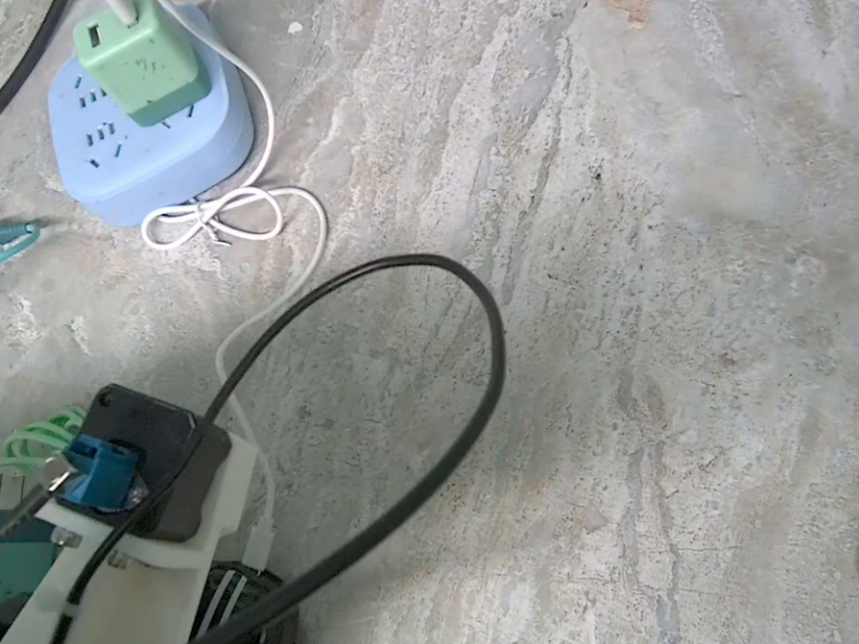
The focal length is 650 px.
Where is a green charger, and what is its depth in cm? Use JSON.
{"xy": [141, 60], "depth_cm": 29.9}
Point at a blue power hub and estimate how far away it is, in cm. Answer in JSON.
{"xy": [170, 171], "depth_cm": 32.9}
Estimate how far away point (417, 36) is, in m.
0.350
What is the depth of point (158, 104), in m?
0.320
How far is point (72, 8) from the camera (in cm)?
41.5
